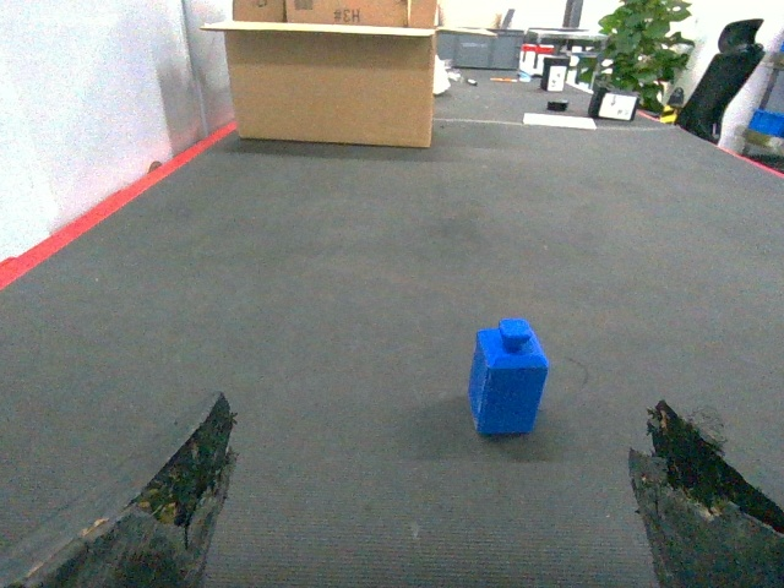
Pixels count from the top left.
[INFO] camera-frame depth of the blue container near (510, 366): 35.6cm
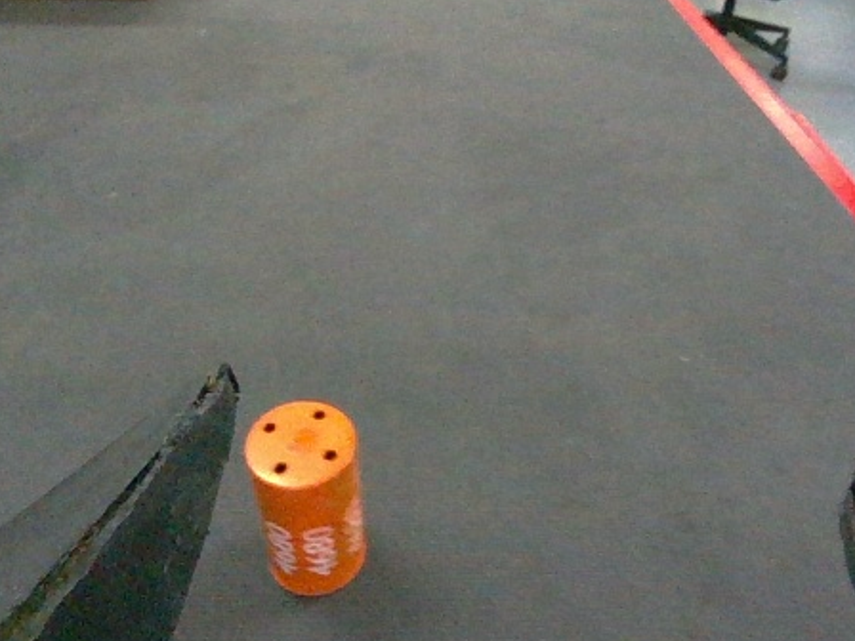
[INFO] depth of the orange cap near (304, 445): 31.6cm
